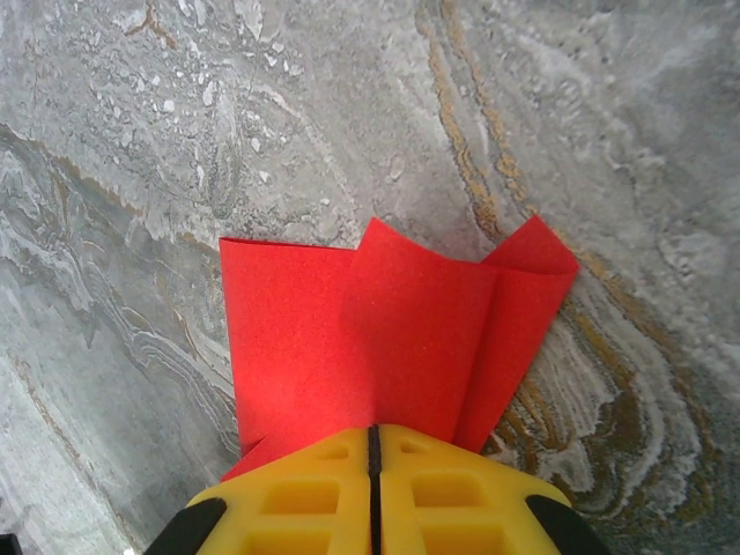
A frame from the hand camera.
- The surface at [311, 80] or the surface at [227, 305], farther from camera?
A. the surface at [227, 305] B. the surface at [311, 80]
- A
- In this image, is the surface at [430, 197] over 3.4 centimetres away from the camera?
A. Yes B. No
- A
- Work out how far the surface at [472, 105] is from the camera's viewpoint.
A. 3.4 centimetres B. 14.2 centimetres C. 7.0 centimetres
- C
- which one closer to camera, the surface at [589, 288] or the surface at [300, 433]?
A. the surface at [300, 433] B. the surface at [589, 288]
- B
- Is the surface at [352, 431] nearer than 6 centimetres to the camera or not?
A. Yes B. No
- B
